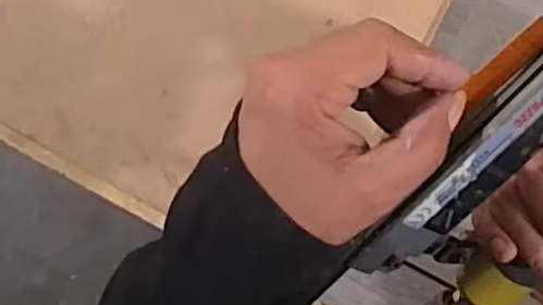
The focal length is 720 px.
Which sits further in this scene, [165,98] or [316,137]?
[165,98]

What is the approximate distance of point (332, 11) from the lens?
541 millimetres

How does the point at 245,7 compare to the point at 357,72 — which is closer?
the point at 357,72

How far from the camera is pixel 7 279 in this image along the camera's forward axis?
1456mm

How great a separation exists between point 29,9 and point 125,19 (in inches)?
2.97

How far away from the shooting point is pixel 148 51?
0.566m

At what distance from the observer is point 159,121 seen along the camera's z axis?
1.836 ft

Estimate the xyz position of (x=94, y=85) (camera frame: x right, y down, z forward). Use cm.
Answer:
(-13.5, -5.2, 56.9)

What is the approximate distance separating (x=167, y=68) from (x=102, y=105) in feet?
0.184

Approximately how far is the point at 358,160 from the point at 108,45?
356 millimetres

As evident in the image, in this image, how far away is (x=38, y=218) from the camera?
1.462m

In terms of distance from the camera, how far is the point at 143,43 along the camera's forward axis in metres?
0.567

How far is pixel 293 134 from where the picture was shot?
0.846 feet

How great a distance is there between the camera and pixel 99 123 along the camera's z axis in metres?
0.564

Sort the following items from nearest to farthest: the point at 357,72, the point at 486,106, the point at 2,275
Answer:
the point at 357,72
the point at 486,106
the point at 2,275

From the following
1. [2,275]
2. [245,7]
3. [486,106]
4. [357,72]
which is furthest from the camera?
[2,275]

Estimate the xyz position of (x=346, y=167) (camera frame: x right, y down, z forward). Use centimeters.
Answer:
(2.8, 0.5, 26.4)

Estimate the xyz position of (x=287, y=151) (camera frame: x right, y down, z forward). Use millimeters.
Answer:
(6, 0, 260)

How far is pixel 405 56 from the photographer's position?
0.265m

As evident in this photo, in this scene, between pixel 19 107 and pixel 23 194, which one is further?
pixel 23 194

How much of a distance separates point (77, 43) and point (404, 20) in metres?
0.252

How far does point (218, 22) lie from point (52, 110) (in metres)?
0.144

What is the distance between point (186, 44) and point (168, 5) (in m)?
0.034
